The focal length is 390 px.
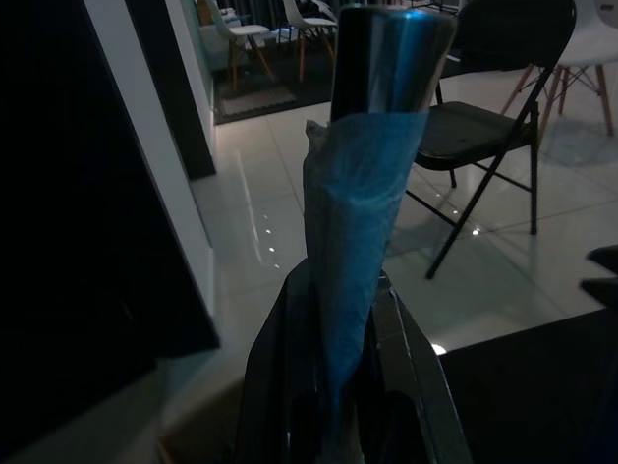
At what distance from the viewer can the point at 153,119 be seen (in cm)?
96.7

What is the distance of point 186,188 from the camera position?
1165mm

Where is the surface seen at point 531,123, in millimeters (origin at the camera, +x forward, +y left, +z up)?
(1088, -615, 301)

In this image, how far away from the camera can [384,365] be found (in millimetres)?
68

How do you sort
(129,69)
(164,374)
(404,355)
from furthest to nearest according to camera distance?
1. (164,374)
2. (129,69)
3. (404,355)

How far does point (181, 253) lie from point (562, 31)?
106.5cm

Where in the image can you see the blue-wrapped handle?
(360, 242)

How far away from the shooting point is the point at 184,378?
3.364 ft

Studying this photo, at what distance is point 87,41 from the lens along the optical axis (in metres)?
0.67

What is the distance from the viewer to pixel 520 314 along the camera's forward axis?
3.441 ft

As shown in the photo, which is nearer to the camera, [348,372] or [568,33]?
[348,372]

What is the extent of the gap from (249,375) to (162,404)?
1.04 meters

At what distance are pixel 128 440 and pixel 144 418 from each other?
58mm

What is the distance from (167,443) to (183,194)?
62.9cm

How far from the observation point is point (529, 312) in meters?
1.05

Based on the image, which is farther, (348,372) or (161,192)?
(161,192)

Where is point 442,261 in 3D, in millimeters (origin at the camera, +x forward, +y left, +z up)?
(1262, -428, -93)

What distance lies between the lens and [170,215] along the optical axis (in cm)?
91.4
